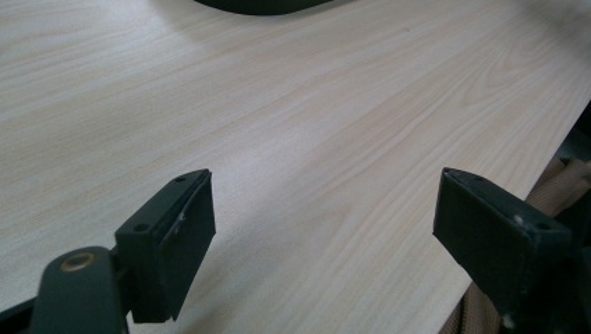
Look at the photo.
Where along the depth axis is point column 248, row 284, counting from the camera (centimetres)?
Answer:
12.9 cm
Give the 3D distance separating point column 431, row 306 and point column 147, row 80. Report lengths in centimetres.
Answer:
18.8 cm
What is the distance between the camera and point column 455, row 233 (centimetres)?
Answer:
9.1 cm
Which is the more faraway one, point column 162, row 28 or point column 431, row 306?
Answer:
point column 162, row 28
Which is more close to camera, point column 425, row 27 or point column 147, row 80?
Answer:
point column 147, row 80
At what distance from the camera does point column 271, row 184 appear (centimetres)?
Answer:
15.4 cm
